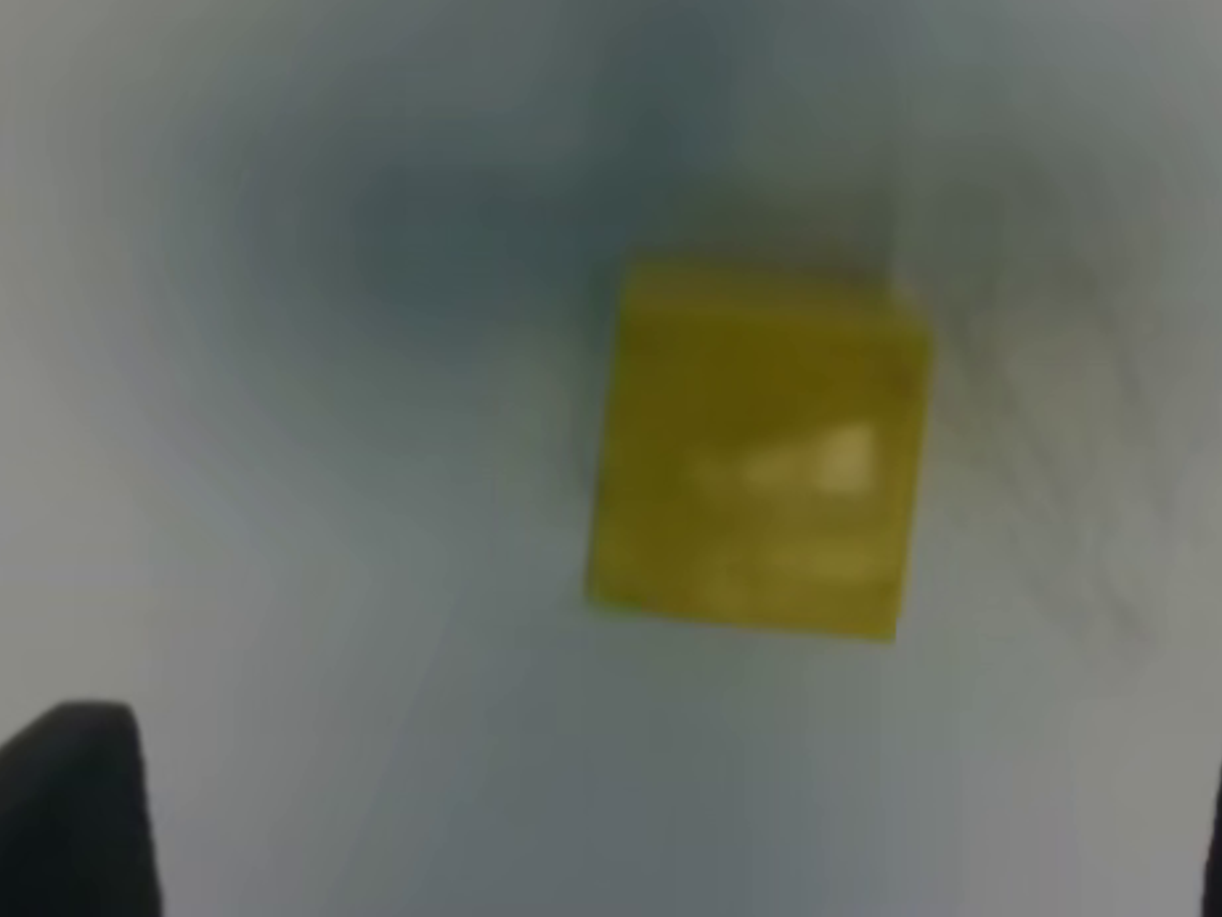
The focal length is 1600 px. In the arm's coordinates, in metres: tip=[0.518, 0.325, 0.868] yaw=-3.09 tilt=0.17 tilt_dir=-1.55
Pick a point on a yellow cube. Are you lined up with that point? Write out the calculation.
Yellow cube: at (767, 393)
Where the gripper would land: (678, 463)
Offset right in the image: about 0.011 m
Offset up in the image: about 0.008 m
Image right, in the arm's axes = (cos(yaw), sin(yaw)) = (cos(-3.09), sin(-3.09)) = (-0.999, -0.052)
Image up, in the arm's axes = (-sin(yaw), cos(yaw)) = (0.052, -0.999)
Move = offset right * image right + offset up * image up = 0.011 * (-0.999, -0.052) + 0.008 * (0.052, -0.999) = (-0.011, -0.009) m
Goal = tip + move = (0.518, 0.325) + (-0.011, -0.009) = (0.507, 0.316) m
Length of the move = sqrt((-0.011)^2 + (-0.009)^2) = 0.014 m
Lined up (within 0.02 m)? 0.014 < 0.02, so yes
